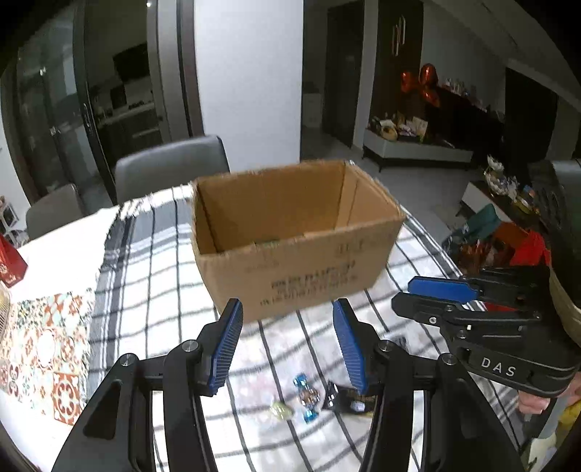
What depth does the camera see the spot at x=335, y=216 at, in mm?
397 mm
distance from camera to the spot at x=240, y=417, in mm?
207 mm
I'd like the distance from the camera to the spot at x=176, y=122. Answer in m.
1.144 m
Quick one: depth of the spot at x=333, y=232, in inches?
8.2 in
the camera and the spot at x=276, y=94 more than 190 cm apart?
No
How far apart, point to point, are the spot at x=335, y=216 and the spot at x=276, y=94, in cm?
109.4 cm
